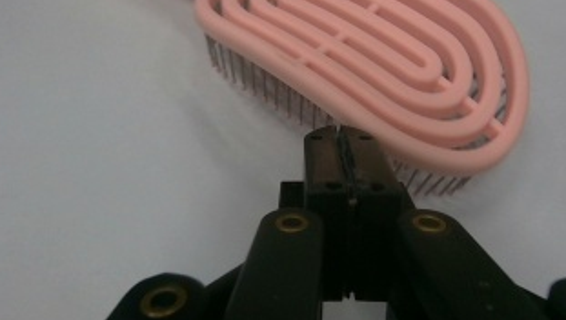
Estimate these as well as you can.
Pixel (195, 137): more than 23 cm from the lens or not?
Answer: No.
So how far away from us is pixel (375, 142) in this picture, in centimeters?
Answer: Around 8.8 cm.
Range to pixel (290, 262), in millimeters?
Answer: Around 62 mm.
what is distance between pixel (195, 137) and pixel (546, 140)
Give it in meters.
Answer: Around 0.127 m.
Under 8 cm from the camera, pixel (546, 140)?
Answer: No.
